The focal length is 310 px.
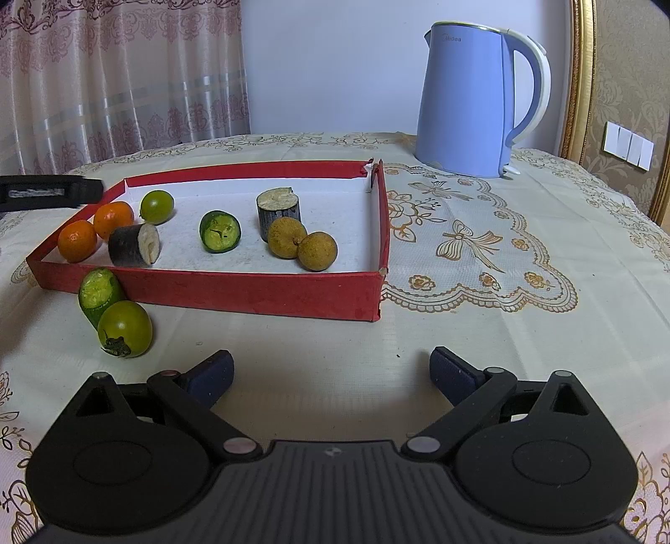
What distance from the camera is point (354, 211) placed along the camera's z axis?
287 millimetres

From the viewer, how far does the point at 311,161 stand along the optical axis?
1.017ft

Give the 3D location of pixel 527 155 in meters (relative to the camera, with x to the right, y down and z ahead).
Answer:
(0.424, -0.267, 0.545)

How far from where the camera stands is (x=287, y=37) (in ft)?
3.084

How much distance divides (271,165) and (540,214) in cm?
31.4

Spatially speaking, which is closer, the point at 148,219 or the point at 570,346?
the point at 570,346

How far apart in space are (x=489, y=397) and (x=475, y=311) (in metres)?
0.123

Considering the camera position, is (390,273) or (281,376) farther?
(390,273)

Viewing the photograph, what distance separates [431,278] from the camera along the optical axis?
0.212 m

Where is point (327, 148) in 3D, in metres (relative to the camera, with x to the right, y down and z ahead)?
(-0.007, -0.217, 0.492)

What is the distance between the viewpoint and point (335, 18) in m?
0.830

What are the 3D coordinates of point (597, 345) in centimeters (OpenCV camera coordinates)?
(18.1, 4.5, 15.2)

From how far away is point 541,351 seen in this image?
0.507 ft

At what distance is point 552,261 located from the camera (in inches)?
9.02

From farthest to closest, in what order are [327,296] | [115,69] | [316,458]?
[115,69] → [327,296] → [316,458]

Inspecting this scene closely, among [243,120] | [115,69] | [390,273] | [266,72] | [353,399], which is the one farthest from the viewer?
[243,120]

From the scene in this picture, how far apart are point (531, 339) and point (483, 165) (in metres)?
0.317

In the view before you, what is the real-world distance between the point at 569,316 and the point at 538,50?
1.125ft

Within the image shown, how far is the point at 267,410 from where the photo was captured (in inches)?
5.29

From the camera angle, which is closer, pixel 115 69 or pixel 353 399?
pixel 353 399

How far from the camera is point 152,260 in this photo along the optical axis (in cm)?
21.9

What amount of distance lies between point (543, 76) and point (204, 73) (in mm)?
1206

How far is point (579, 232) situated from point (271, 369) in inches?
13.94
